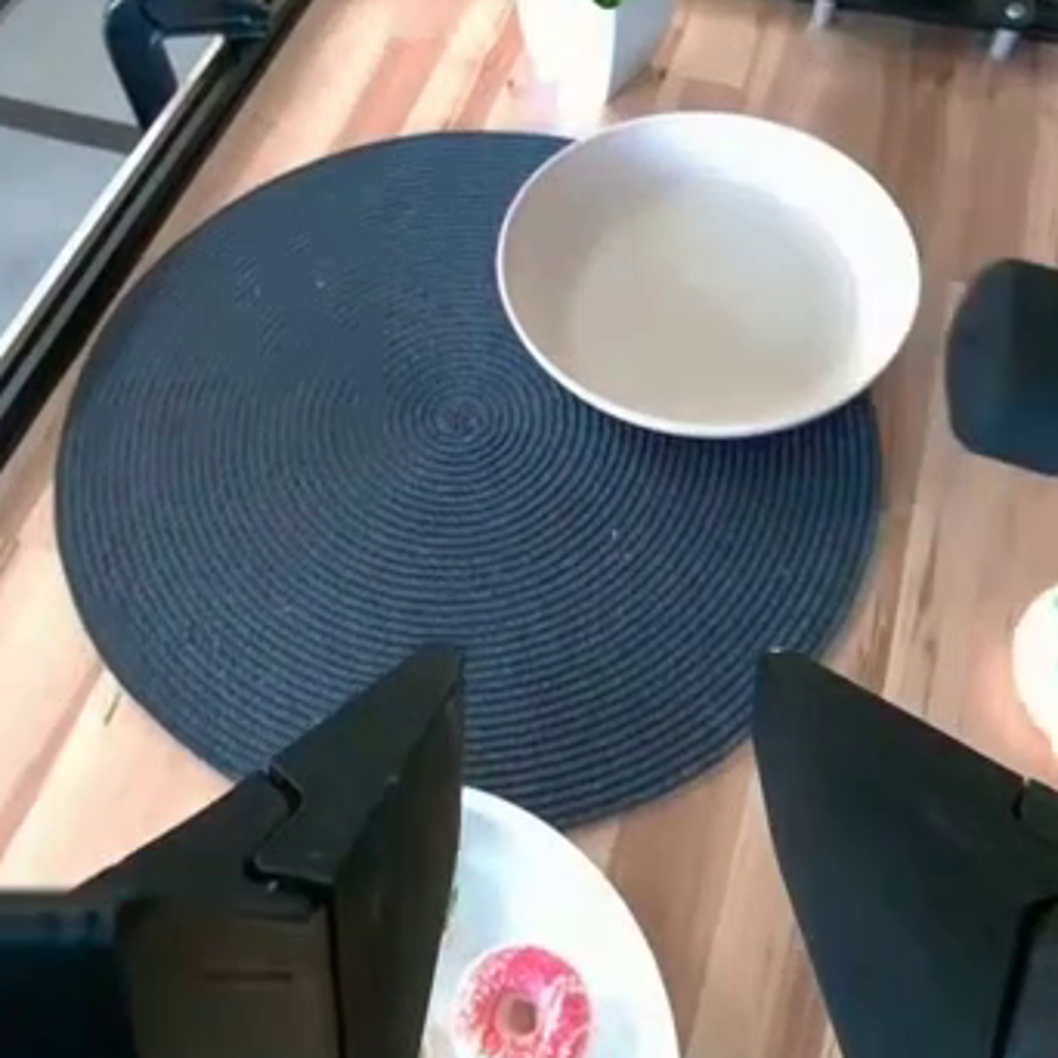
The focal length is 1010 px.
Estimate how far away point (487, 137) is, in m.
0.57
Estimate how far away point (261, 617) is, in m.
0.43
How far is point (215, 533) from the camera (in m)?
0.45
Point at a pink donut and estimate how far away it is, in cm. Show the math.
Location: (521, 997)
Endpoints: (459, 1010), (589, 1010)
Span in the image = 589 - 459 = 130 px
True span ~ 4.4 cm
Depth = focal length * true span / span in the image = 1010 * 4.4 / 130 = 34.2 cm
